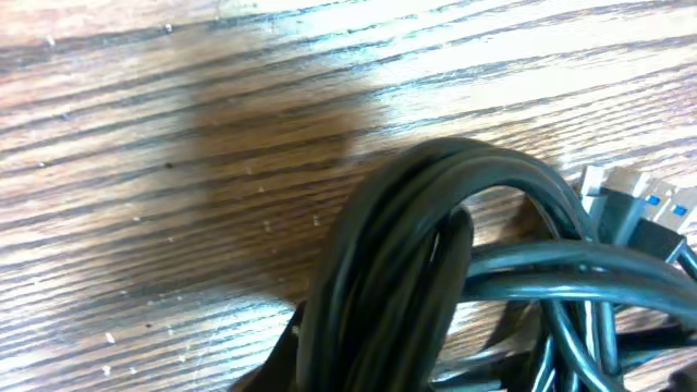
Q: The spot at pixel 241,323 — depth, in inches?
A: 4.0 in
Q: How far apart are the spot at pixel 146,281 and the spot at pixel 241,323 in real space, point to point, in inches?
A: 1.1 in
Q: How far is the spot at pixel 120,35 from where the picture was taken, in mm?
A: 76 mm
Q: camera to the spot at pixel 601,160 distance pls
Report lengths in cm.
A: 10.2 cm
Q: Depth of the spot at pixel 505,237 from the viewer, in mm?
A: 105 mm
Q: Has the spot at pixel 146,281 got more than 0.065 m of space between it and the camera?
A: yes
